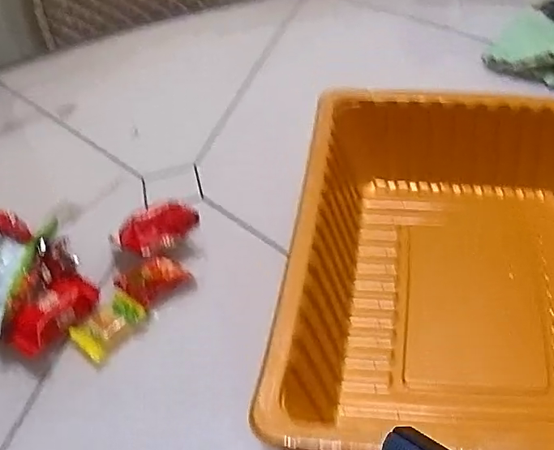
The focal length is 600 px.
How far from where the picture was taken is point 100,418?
335mm

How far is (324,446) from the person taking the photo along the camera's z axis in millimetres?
237

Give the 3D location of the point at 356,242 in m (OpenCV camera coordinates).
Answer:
(0.053, 0.011, 0.404)

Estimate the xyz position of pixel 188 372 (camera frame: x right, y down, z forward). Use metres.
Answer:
(-0.052, 0.088, 0.354)

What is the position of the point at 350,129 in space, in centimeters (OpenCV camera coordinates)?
(5.3, -6.9, 43.3)

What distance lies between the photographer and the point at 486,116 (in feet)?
1.353

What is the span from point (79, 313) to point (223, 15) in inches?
19.46

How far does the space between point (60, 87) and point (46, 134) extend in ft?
0.345

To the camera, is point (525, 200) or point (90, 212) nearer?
point (525, 200)

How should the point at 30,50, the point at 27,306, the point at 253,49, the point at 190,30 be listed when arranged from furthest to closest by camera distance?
the point at 30,50 > the point at 190,30 > the point at 253,49 > the point at 27,306

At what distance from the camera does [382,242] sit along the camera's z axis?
40.9 centimetres

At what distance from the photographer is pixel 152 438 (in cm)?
32.3

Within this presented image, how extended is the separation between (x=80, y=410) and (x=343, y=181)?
22.5cm

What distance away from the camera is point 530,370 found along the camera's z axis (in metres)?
0.322

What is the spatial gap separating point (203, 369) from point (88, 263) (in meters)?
0.138

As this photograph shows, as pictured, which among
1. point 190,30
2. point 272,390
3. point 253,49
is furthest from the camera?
point 190,30

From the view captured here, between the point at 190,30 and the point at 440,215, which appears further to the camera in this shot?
the point at 190,30

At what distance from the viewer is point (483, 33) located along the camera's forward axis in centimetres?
63.1

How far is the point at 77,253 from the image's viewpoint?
44.6 centimetres

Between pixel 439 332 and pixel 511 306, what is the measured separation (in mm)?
52

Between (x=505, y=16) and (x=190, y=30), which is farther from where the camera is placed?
(x=190, y=30)

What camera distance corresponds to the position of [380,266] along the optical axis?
15.48 inches

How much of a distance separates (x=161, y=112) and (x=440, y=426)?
1.333ft
